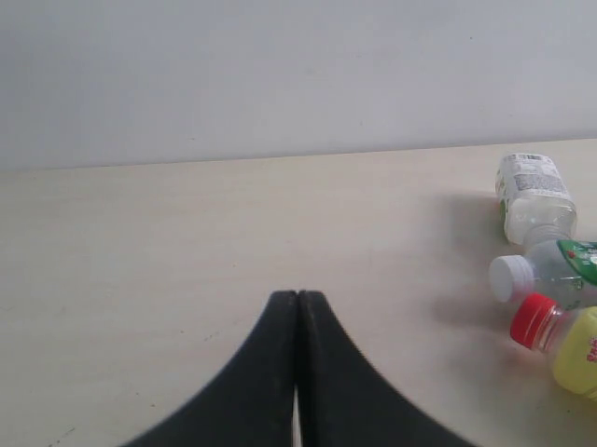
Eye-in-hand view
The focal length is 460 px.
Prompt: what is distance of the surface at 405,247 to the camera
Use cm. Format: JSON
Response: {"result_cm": 49.3}

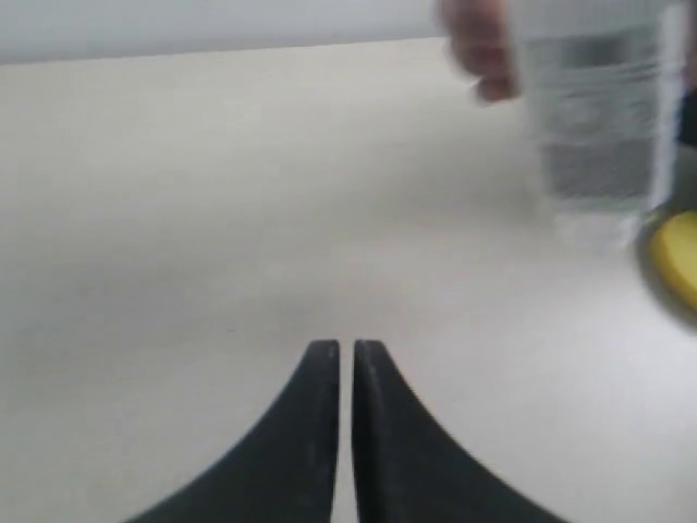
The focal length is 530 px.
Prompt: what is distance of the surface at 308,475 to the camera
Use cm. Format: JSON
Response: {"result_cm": 6.8}

